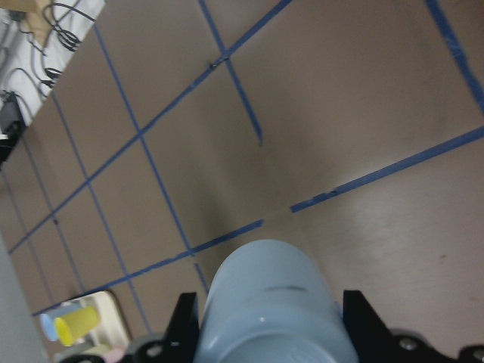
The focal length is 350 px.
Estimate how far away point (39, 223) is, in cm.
103.3
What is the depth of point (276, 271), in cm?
16.3
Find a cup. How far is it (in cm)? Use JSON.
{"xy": [72, 325], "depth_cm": 85.6}
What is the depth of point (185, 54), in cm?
54.5
